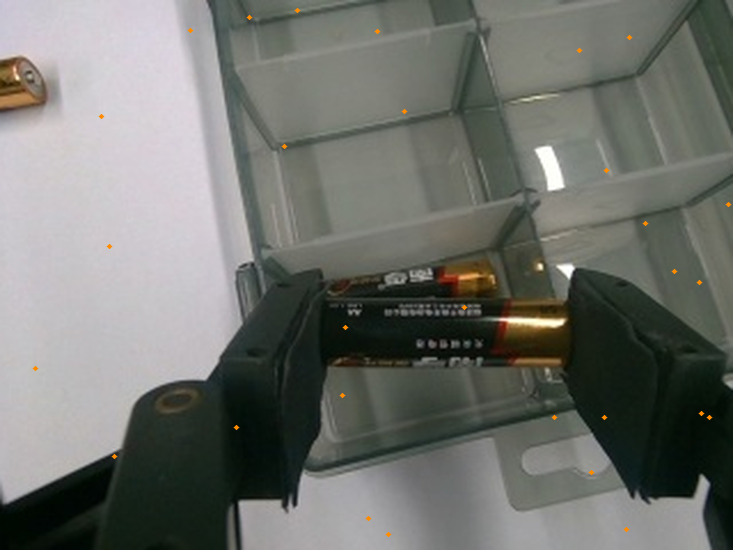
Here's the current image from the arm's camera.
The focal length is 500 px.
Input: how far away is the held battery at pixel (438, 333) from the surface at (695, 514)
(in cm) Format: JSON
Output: {"value_cm": 11.4}
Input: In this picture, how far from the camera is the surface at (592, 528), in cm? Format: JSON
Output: {"value_cm": 13.7}
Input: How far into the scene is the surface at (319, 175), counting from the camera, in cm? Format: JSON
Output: {"value_cm": 16.3}
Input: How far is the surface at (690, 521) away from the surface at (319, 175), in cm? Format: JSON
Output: {"value_cm": 15.2}
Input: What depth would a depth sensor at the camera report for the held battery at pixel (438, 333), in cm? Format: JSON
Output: {"value_cm": 8.3}
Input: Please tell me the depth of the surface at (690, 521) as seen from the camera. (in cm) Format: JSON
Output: {"value_cm": 13.6}
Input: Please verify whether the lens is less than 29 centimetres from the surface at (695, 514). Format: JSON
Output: {"value": true}
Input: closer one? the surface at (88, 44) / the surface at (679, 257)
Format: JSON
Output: {"value": "surface at (679, 257)"}
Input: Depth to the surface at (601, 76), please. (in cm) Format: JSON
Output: {"value_cm": 15.8}
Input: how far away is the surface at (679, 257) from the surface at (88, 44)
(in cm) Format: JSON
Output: {"value_cm": 21.2}
